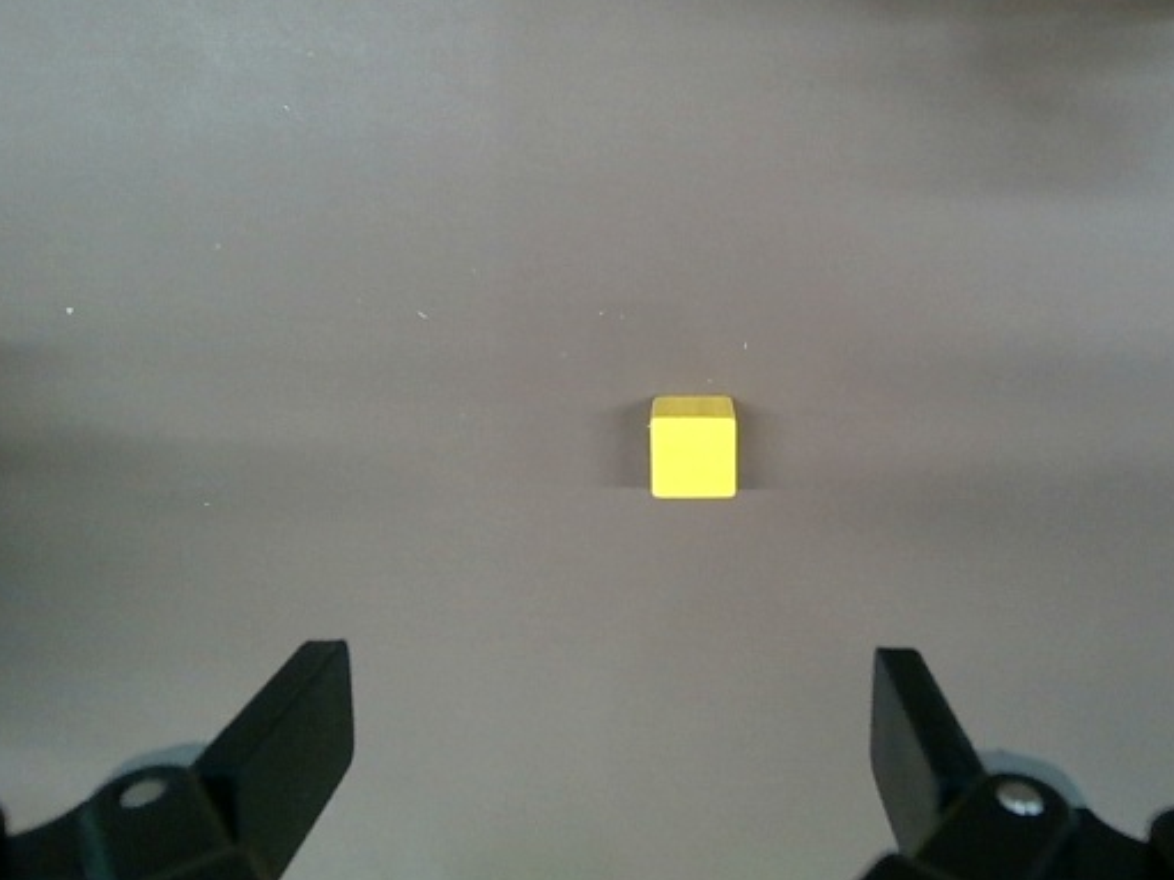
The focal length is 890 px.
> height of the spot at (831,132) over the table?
~0.0 centimeters
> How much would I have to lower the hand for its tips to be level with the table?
~39.2 centimeters
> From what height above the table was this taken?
~53.9 centimeters
